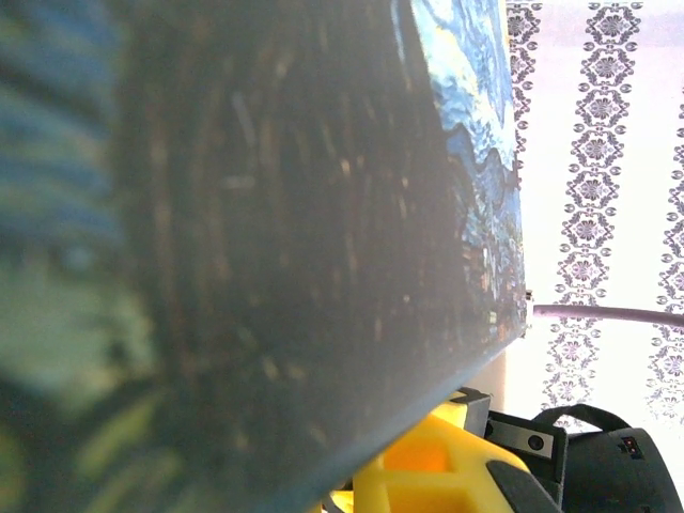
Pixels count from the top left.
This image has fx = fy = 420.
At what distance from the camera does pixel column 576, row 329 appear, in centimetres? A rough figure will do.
Roughly 62 cm from the viewpoint.
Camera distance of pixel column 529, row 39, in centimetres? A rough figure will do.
Somewhere near 63 cm.
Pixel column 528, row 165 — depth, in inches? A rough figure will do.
The depth is 25 in.
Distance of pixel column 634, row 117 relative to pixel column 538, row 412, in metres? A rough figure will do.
Just about 0.46 m.
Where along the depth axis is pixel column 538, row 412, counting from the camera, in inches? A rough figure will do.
Depth: 25 in.
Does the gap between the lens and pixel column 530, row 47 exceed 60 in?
No.
